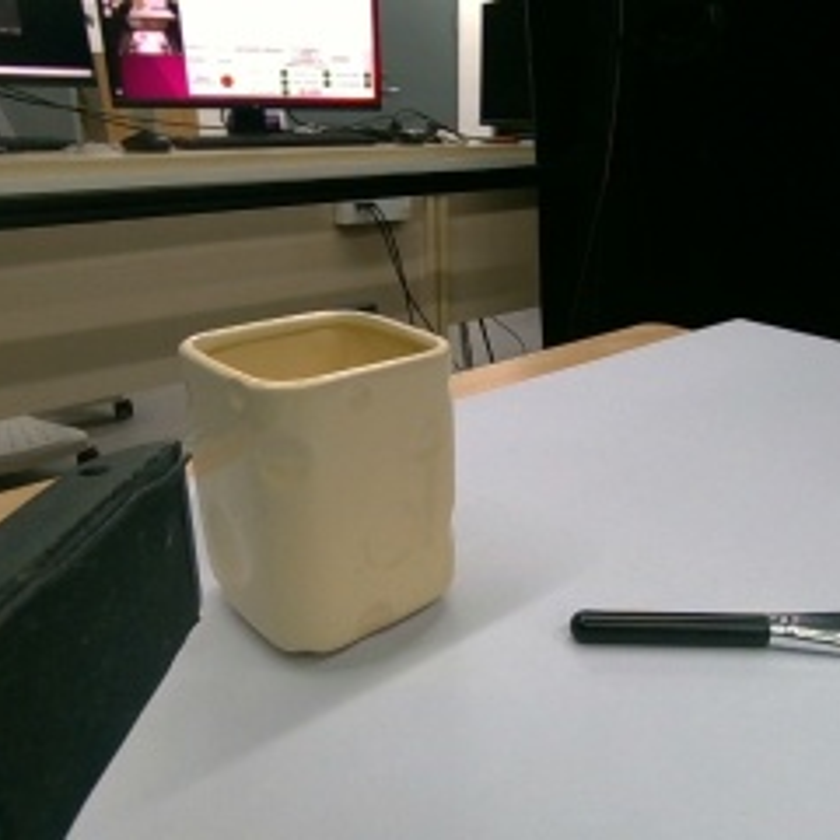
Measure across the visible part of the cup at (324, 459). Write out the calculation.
Actual span ≈ 13.3 cm
Edge pixels: (311, 313), (341, 644)
Span in pixels = sqrt((341 - 311)^2 + (644 - 313)^2) = 332 px
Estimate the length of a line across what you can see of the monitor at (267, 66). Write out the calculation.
Actual span ≈ 61.6 cm
Edge pixels: (106, 66), (379, 66)
Span in pixels = 379 - 106 = 273 px
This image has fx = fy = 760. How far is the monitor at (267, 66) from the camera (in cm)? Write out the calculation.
Depth = focal length * actual span / span in pixels = 760 * 61.6 / 273 = 171.5 cm
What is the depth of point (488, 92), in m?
2.622
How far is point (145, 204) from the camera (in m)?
1.059
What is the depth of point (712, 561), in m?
0.346
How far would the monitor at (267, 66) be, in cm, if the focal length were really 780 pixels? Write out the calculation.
Depth = focal length * actual span / span in pixels = 780 * 61.6 / 273 = 176.0 cm
